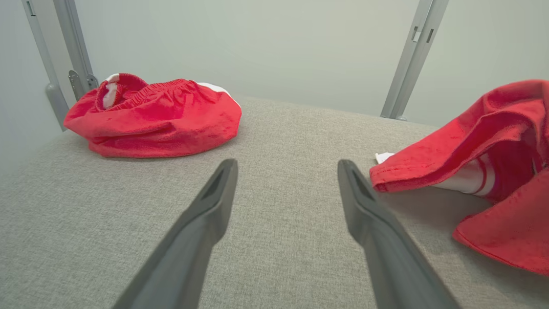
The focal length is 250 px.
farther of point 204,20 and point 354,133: point 204,20
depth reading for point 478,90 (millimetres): 704
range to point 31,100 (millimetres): 676
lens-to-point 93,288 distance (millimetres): 179
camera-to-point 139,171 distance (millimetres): 273
